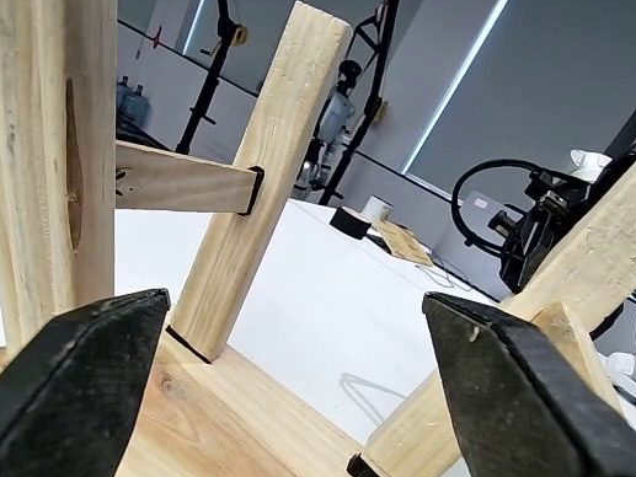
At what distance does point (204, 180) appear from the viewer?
0.182 m

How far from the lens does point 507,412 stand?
0.061m

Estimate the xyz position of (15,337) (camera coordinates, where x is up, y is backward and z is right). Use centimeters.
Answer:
(-3.7, -13.3, -11.3)

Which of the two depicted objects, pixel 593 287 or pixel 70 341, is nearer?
pixel 70 341

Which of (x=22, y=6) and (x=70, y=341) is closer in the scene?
(x=70, y=341)

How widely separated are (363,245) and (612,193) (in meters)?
0.703

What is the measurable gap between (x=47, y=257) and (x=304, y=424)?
183 millimetres

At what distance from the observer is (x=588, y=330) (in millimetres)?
189

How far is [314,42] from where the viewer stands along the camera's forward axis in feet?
0.699

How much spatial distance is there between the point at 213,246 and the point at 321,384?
0.507 feet

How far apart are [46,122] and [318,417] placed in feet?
0.752

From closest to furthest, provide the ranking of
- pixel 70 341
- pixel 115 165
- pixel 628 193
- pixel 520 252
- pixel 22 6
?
1. pixel 70 341
2. pixel 22 6
3. pixel 115 165
4. pixel 628 193
5. pixel 520 252

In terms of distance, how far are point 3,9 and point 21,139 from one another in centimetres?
3.2

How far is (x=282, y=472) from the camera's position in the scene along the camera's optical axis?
0.191 metres

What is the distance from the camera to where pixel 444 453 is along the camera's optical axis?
204 mm

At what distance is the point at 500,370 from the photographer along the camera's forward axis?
0.064 meters

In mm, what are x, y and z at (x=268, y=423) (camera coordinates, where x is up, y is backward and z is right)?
(-114, -221, -30)

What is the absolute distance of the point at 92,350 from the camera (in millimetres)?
63

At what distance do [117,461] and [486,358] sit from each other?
0.242ft

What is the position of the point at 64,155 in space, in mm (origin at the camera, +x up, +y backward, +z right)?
(24, -110, -75)

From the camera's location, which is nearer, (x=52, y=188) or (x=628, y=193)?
(x=52, y=188)

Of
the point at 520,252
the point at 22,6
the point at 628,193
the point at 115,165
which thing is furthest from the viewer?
the point at 520,252

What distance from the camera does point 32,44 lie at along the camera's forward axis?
98mm
